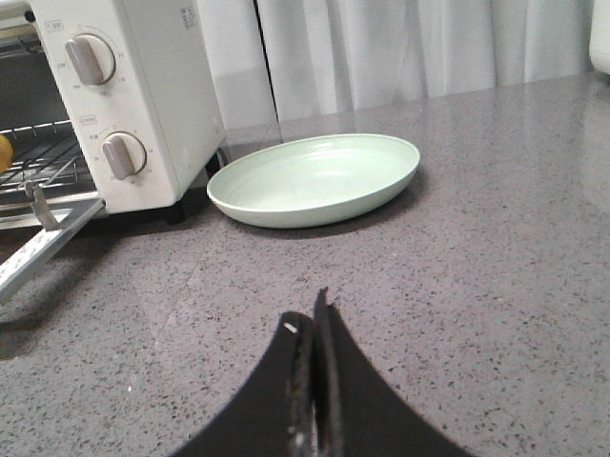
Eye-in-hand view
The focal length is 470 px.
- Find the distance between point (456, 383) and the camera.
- Approximately 213 mm.
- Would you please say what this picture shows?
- A pale green dish sits on a speckled countertop beside a white toaster oven, with dark gripper fingers in the foreground.
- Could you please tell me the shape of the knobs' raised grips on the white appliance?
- Elongated, with rounded ends
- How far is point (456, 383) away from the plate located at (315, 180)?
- Approximately 289 mm.
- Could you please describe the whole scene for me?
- A speckled, grey-brown countertop fills most of the view, with a shallow pale green dish resting on it near a pale back wall. On the left is a white toaster oven with two knobs, its door open and something orange-yellow partly visible at the edge. Dark gripper fingers reach up from the bottom of the photo.
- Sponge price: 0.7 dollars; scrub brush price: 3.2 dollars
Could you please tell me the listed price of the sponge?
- 0.7 dollars
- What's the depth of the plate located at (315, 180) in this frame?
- Approximately 473 mm.
